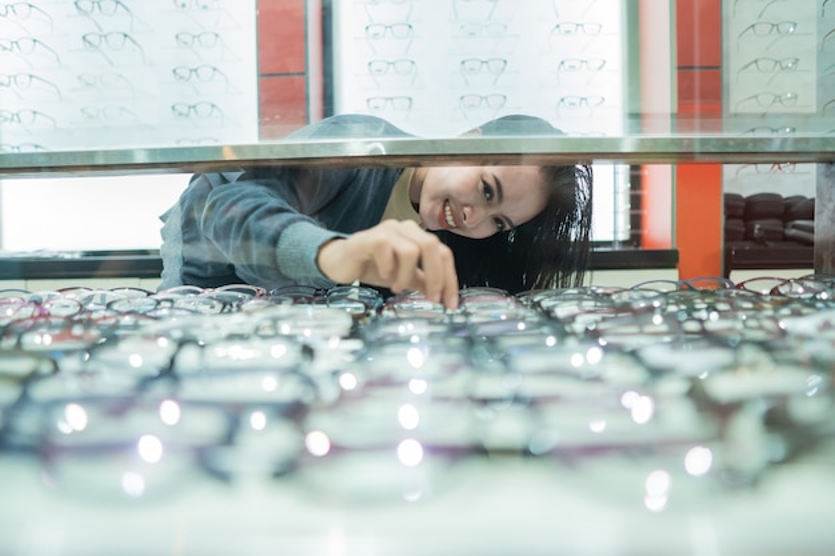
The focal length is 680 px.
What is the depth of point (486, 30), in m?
1.200
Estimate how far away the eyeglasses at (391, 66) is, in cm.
118.7
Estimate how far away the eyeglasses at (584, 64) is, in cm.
115.9
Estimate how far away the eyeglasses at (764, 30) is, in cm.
110.9
